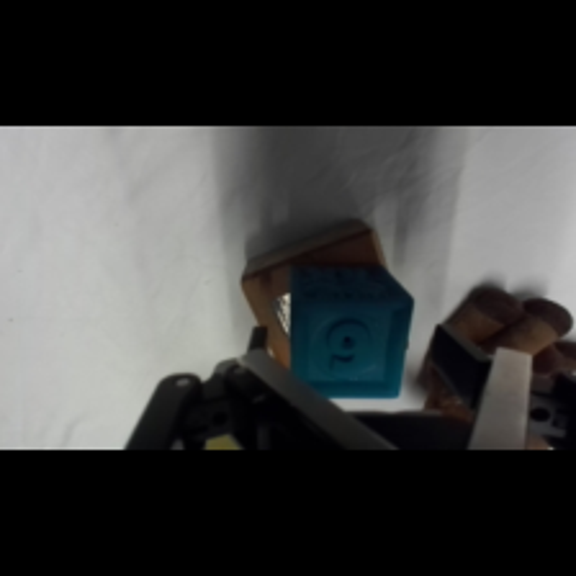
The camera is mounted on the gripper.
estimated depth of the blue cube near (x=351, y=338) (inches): 5.9
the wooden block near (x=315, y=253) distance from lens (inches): 7.3
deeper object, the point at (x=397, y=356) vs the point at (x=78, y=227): point at (x=78, y=227)
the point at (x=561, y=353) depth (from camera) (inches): 9.2
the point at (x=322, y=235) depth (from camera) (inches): 8.2
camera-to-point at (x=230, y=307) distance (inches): 9.3
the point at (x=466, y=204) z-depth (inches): 8.2
